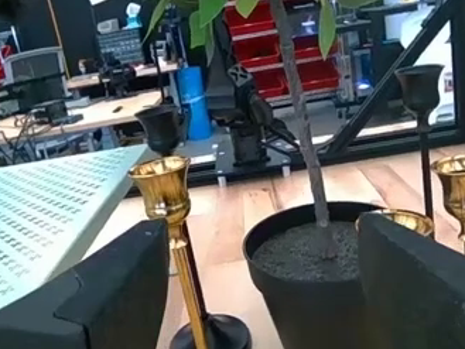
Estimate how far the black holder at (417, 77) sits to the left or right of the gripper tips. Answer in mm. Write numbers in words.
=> right one hundred twenty millimetres
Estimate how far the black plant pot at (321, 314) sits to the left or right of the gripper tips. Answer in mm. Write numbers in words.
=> right forty-nine millimetres
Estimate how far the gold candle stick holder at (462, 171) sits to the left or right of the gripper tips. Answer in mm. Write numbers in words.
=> right one hundred sixteen millimetres
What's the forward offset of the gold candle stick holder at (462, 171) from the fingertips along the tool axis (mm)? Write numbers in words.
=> one hundred thirty-one millimetres
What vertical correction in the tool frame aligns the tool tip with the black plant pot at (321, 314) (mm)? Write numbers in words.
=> down one hundred thirty-four millimetres
